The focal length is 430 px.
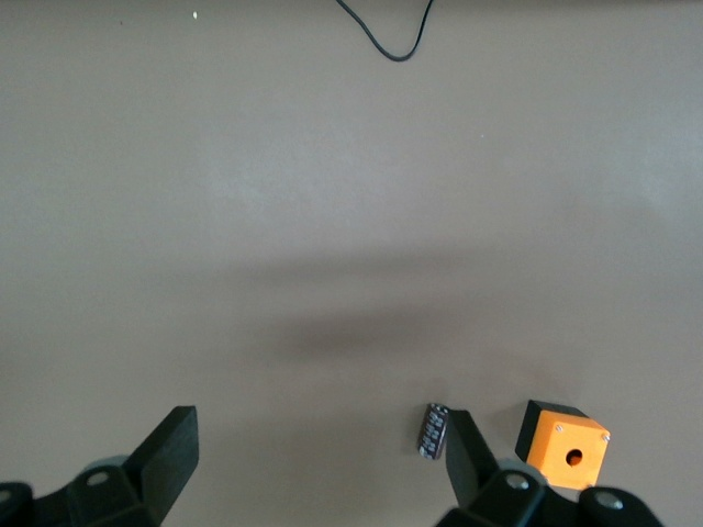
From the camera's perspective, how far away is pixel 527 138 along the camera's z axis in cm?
51.2

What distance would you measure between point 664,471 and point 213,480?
24.12 inches

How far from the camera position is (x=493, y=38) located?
1.620ft

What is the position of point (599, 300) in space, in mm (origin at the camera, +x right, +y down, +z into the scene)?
(317, 45, 547)

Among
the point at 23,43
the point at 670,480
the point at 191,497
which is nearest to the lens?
the point at 23,43

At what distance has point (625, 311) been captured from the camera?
552 millimetres

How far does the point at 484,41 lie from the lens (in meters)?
0.49

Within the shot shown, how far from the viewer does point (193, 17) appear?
463mm

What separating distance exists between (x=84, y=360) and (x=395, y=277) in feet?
1.26

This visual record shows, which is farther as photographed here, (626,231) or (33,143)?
(626,231)

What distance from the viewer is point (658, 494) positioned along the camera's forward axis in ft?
1.94

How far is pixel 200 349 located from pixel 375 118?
1.131 ft

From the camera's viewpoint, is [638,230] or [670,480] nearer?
[638,230]

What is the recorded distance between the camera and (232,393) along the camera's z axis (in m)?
0.52

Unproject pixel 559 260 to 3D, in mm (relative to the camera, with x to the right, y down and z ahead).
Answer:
(260, -6, 535)

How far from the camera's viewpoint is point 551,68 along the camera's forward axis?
50.4 cm

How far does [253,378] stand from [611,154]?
1.714 feet

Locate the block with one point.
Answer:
(567, 448)
